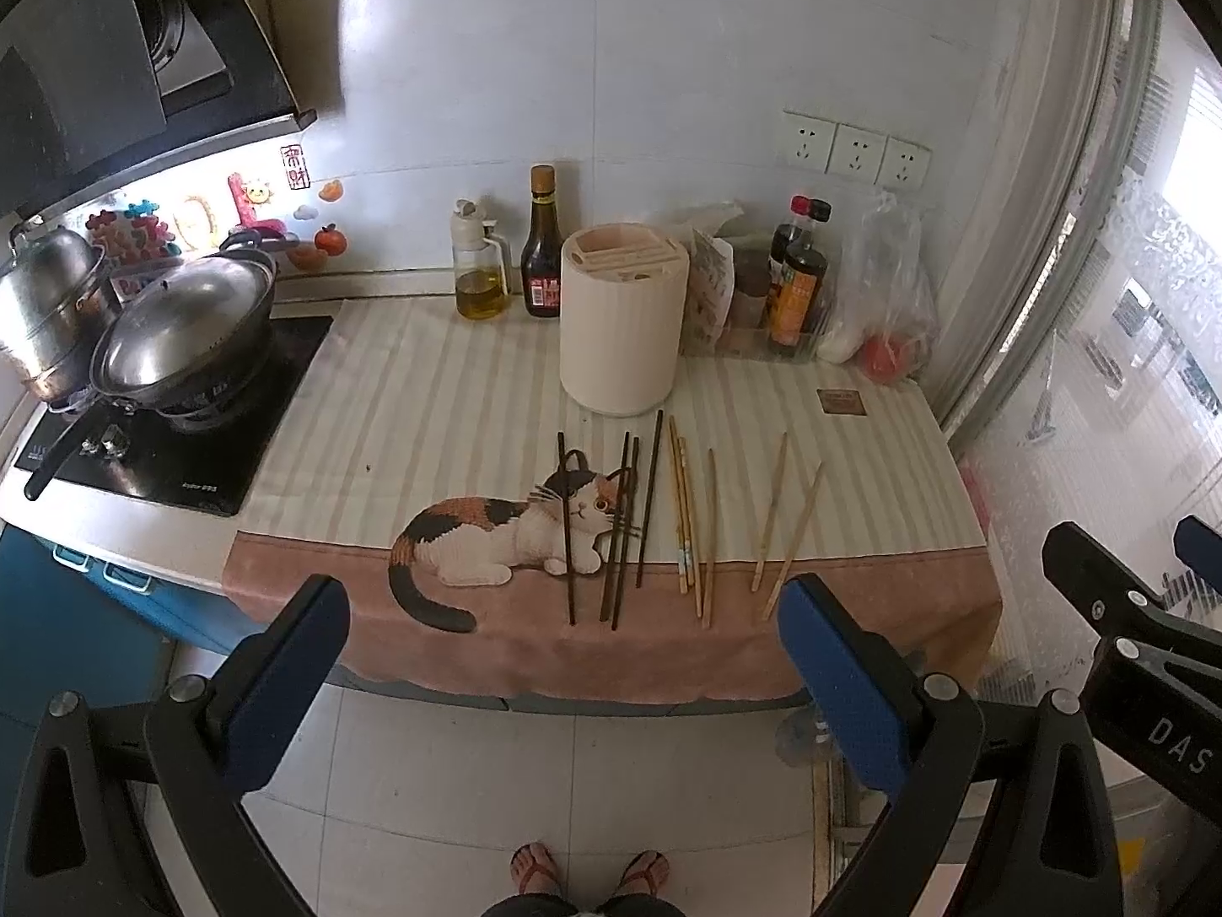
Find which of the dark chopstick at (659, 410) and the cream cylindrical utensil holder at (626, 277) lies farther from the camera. The dark chopstick, I'd say.
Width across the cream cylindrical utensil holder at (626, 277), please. Probably around 13.6 centimeters.
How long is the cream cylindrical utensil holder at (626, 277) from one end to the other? Estimated 23.7 centimeters.
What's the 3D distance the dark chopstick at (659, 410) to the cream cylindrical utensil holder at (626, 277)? Looks like 19.8 centimeters.
